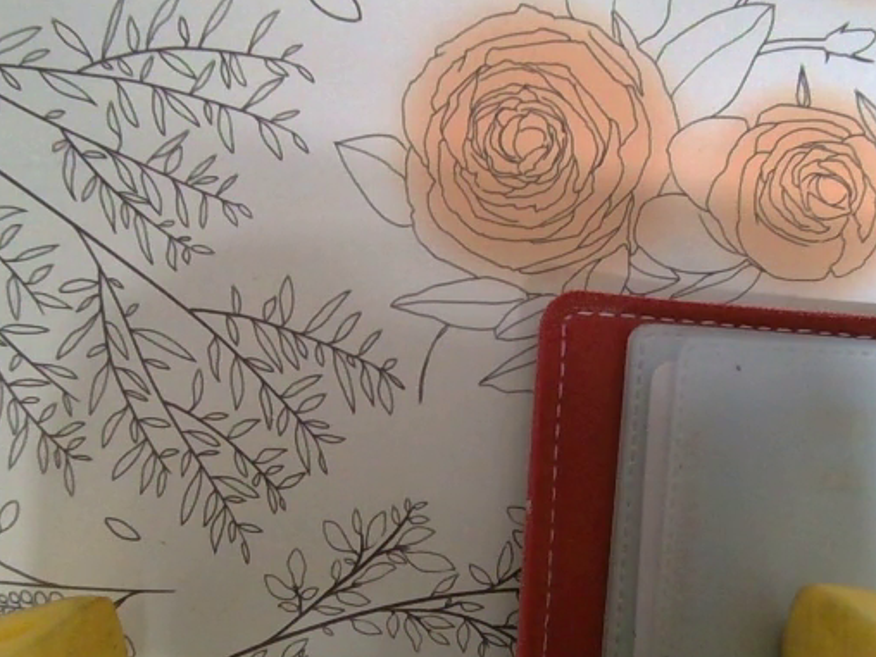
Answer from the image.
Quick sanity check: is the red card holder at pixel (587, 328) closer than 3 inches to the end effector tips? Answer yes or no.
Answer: Yes.
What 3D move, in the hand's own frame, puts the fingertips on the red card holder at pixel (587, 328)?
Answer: 0.7 inches right, 1.4 inches up and 0.8 inches forward.
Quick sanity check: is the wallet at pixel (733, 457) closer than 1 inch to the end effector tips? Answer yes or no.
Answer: No.
